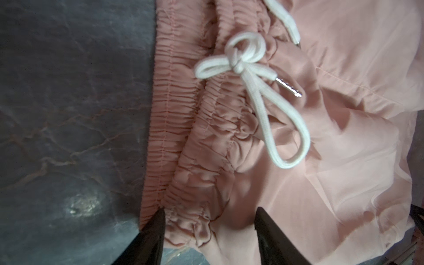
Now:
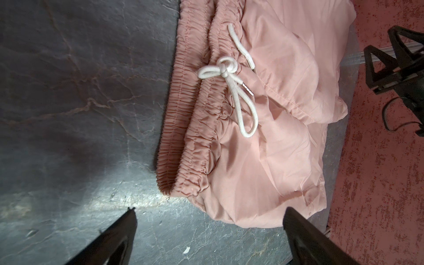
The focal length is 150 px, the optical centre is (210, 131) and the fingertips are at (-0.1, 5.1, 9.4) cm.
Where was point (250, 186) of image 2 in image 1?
[291, 223]
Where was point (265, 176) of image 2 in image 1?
[316, 197]
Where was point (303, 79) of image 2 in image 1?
[387, 46]
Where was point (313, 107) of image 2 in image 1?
[405, 88]
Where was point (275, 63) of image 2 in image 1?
[334, 28]
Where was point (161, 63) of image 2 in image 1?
[141, 81]
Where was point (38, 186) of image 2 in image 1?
out of view
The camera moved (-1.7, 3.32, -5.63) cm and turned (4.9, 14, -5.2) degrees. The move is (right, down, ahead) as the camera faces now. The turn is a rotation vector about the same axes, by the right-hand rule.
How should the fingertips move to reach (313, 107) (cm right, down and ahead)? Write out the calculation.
In image 1: (405, 88)
Lens distortion: small
Without the rotation = (405, 88) rotated by (-4.9, -14, 5.2) degrees = (329, 122)
Shift in x = 329 - 313 = 16 px
Pixels from centre = 329 - 210 = 119 px
Depth = (focal length * move right - pixels from centre * move ahead) / shift = (150 * (-1.7) - 119 * (-5.63)) / 16 = (-255 - (-669.97)) / 16 = 414.97 / 16 = 25.9 cm
Right of the camera: about 17.9 cm
Down from the camera: about -4.0 cm
From the fingertips = (right, down, depth) - fingertips = (17.9, -4.0, 25.9) - (-0.1, 5.1, 9.4) = (18.0, -9.1, 16.5) cm
Is that point where the fingertips would close? no
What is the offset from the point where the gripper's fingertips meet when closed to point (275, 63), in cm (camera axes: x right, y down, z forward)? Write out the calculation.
In image 1: (334, 28)
Lens distortion: small
Without the rotation = (334, 28) rotated by (-4.9, -14, 5.2) degrees = (284, 67)
Shift in x = 284 - 275 = 9 px, too small to triangulate
Estimated depth: about 20.0 cm
Right of the camera: about 8.7 cm
Down from the camera: about -8.5 cm
From the fingertips = (right, down, depth) - fingertips = (8.7, -8.5, 20.0) - (-0.1, 5.1, 9.4) = (8.8, -13.6, 10.6) cm
Is that point where the fingertips would close? no
